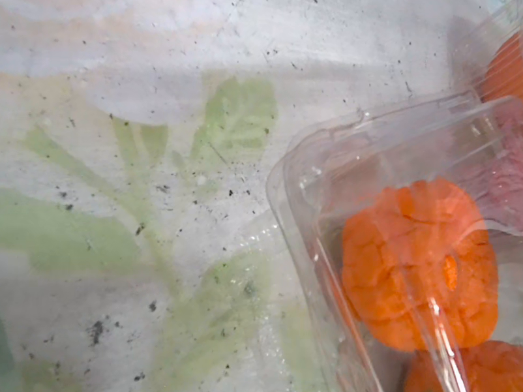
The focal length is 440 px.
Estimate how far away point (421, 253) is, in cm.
15.6
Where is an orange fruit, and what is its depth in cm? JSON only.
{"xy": [419, 234], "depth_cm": 15.8}
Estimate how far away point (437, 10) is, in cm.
29.7
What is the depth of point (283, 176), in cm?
17.4
